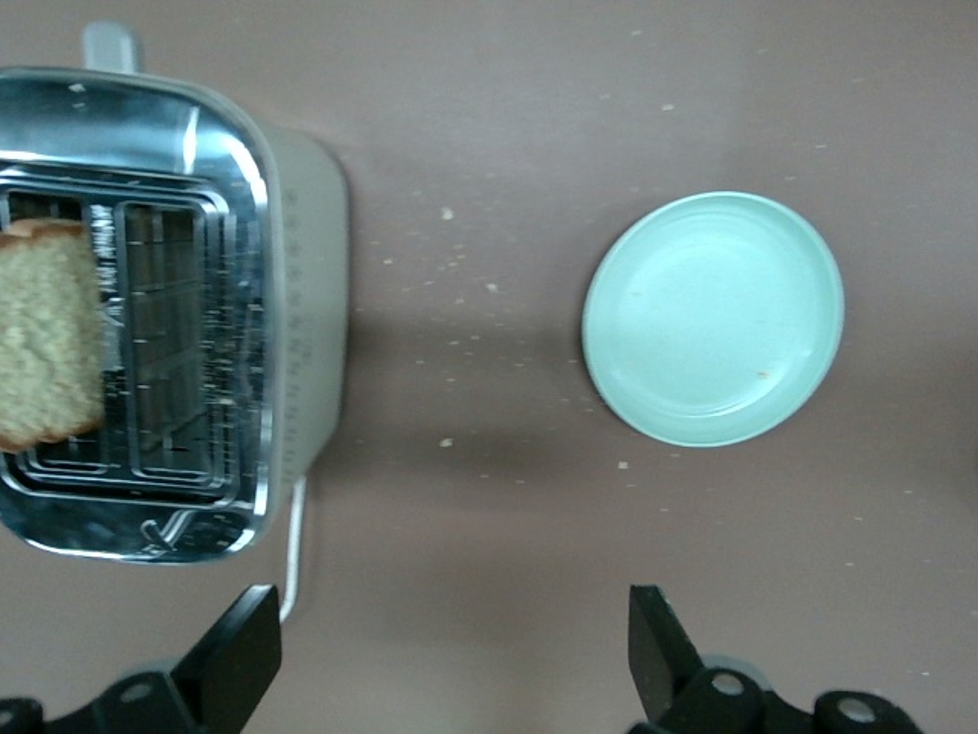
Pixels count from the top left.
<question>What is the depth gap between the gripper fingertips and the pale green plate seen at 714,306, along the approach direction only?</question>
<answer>about 12.1 inches</answer>
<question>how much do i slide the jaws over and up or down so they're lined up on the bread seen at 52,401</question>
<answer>left: 8.0 inches, then up: 1.5 inches</answer>
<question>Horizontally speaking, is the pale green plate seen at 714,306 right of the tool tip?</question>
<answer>yes</answer>
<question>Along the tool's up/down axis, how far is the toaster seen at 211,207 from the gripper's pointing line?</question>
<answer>up: 5.1 inches</answer>
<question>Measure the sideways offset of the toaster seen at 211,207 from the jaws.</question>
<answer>left: 4.7 inches</answer>
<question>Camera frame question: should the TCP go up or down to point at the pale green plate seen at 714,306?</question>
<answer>up</answer>
